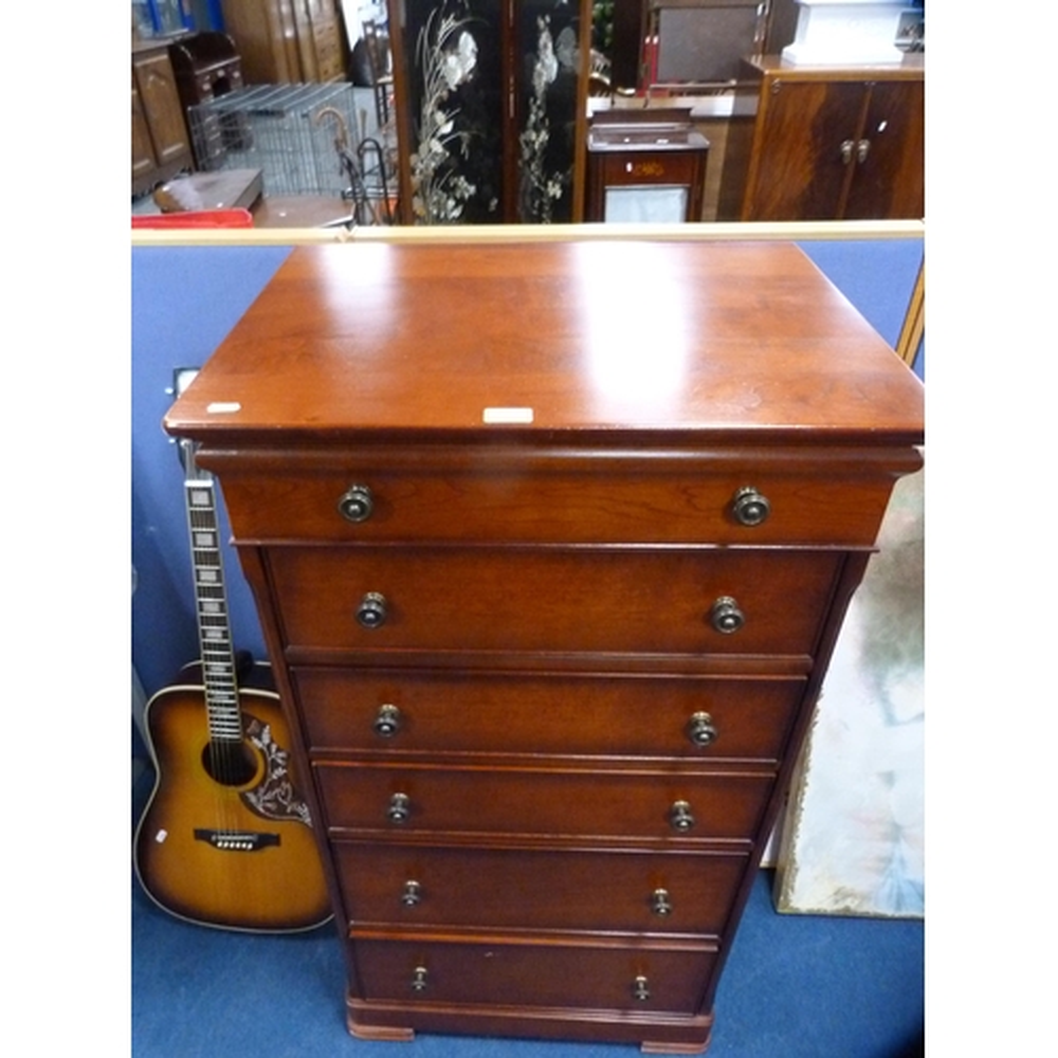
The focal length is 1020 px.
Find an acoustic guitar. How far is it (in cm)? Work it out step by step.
Pixel: (223, 773)
Opposite edges: (185, 443), (244, 929)
Size in pixels = sqrt((244 - 185)**2 + (929 - 443)**2) = 490 px
Physical size ~ 83.1 cm
Distance from the camera = focal length * physical size / size in pixels = 1020 * 83.1 / 490 = 173.0 cm
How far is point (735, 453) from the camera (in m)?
1.054
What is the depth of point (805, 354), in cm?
113.5
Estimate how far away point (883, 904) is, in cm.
185.5
